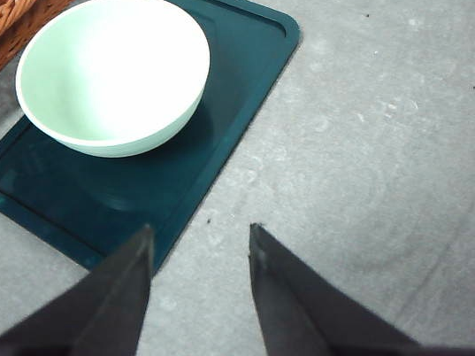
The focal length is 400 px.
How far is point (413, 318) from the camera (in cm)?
24.3
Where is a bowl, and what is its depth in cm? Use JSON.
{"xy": [114, 67], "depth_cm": 32.6}
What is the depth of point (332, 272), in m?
0.259
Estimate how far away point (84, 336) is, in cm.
6.9
